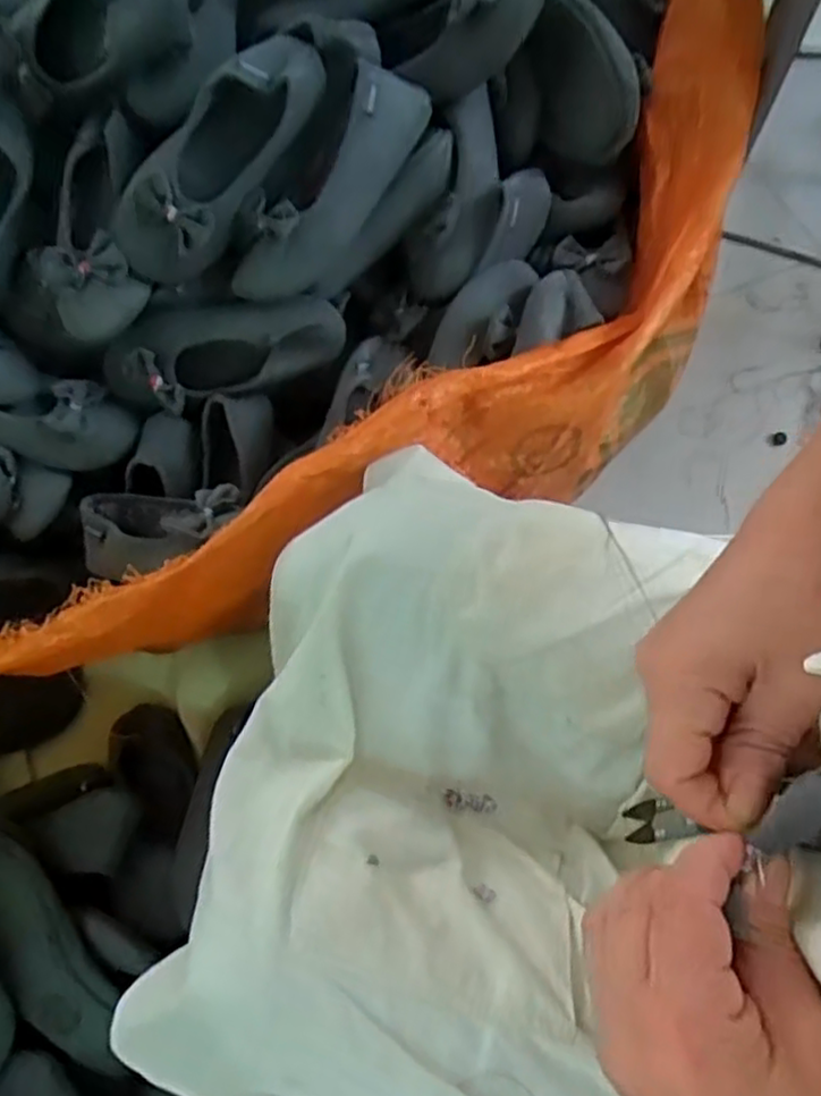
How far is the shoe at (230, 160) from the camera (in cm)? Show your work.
Opposite edges: (293, 37), (141, 276)
Actual span across the view ≈ 25.8 cm
Apparent span = √((293 − 141)² + (276 − 37)²) = 283 px
Focal length ≈ 770 px
Distance = focal length × actual span ÷ apparent span = 770 × 25.8 ÷ 283 = 70.2 cm
